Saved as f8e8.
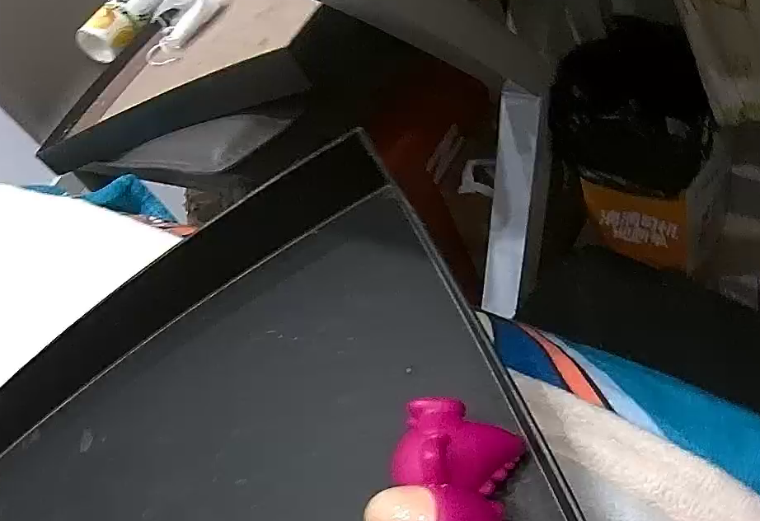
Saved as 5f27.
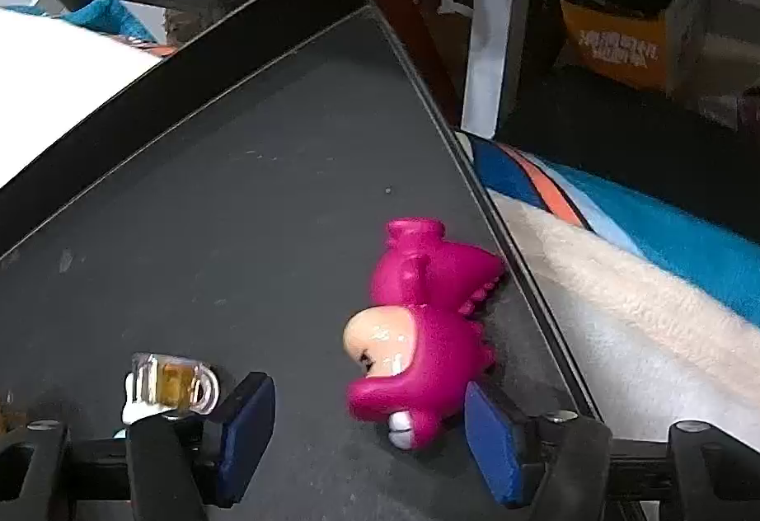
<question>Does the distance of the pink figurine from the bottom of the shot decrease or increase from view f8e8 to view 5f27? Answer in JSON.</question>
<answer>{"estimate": "increase"}</answer>
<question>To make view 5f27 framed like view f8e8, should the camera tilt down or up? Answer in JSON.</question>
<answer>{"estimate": "up"}</answer>
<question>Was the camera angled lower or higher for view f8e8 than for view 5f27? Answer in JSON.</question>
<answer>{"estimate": "higher"}</answer>
